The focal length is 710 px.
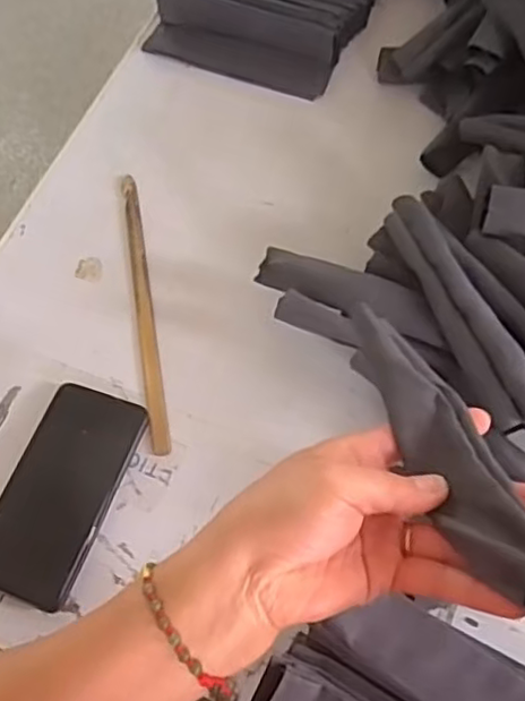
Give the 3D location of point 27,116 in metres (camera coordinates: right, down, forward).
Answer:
(-0.600, -0.597, 1.807)

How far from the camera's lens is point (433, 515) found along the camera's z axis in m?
0.35

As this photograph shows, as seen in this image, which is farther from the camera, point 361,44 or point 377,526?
point 361,44

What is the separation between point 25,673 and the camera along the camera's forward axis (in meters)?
0.32

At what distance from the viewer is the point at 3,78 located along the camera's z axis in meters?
1.86

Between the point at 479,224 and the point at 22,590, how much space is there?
42.4cm

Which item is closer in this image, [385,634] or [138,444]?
[385,634]

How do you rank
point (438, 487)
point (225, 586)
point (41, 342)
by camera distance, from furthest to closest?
point (41, 342) > point (438, 487) > point (225, 586)

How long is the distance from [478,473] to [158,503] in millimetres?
256

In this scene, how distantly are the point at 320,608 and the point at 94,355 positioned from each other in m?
0.33

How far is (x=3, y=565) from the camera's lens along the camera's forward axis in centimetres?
48.5

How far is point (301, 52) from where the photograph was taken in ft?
2.32

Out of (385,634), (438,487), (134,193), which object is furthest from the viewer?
(134,193)

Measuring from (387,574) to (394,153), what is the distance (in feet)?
1.45

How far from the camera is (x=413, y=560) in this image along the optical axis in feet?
1.12

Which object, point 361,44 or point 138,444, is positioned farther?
point 361,44

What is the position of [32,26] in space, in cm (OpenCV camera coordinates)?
(-62.9, -88.0, 194.6)

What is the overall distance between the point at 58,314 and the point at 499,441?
359mm

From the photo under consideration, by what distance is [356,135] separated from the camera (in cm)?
68.8

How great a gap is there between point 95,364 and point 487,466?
0.34 m

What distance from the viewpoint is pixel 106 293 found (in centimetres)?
60.6

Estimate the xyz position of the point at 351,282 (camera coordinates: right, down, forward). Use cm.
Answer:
(6.7, -5.1, 56.0)

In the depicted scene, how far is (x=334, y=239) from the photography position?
632 mm
